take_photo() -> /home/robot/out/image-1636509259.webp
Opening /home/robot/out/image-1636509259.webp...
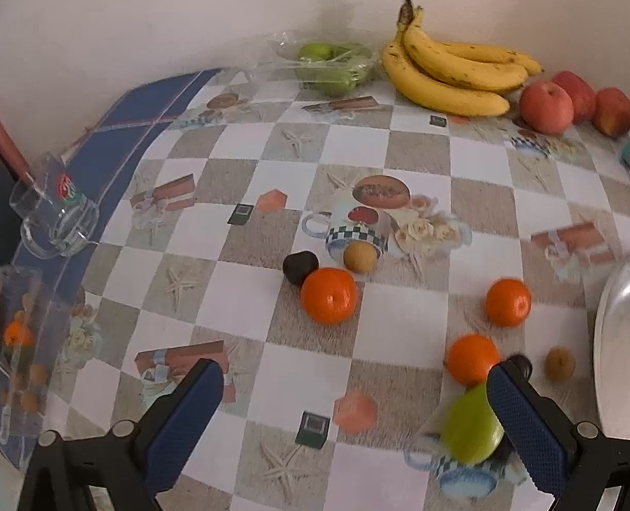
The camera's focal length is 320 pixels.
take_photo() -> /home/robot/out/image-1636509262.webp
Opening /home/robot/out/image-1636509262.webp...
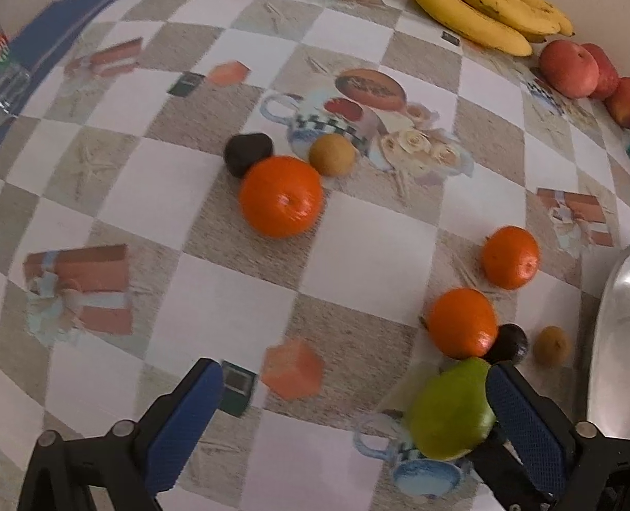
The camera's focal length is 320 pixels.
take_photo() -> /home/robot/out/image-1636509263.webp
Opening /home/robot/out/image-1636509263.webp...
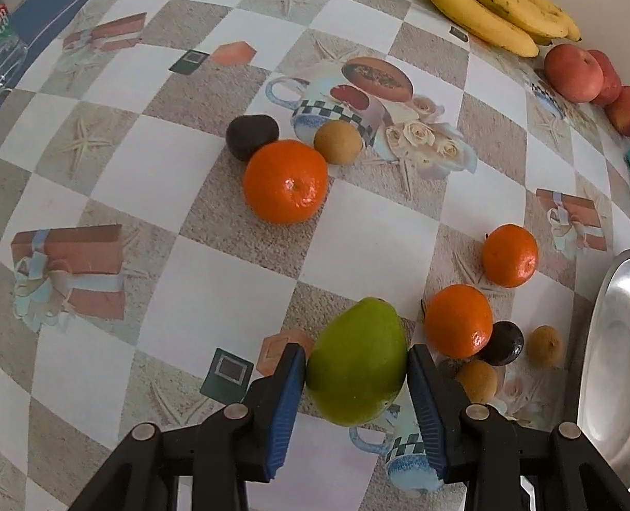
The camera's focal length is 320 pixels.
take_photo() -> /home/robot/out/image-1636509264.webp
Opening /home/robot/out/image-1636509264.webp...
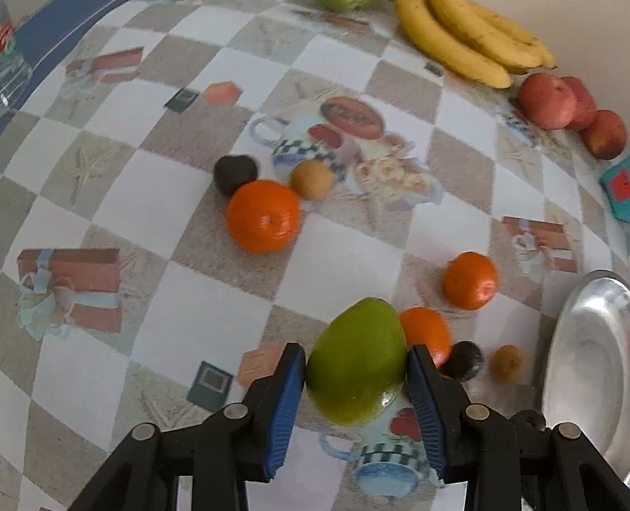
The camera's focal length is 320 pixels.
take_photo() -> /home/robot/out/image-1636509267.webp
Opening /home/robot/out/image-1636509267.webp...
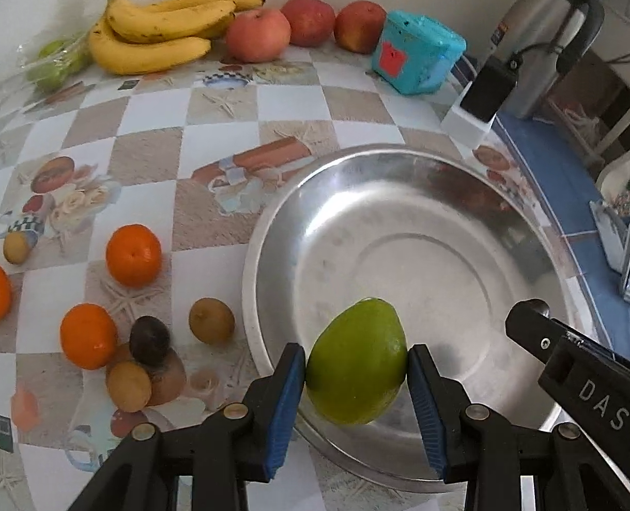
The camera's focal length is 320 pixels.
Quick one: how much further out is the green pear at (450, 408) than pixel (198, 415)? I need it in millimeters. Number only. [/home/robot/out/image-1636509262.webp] 30
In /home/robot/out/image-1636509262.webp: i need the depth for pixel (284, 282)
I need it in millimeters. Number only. 161
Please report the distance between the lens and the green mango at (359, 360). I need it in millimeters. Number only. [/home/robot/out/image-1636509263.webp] 105
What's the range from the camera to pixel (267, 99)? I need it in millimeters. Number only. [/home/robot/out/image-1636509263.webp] 180
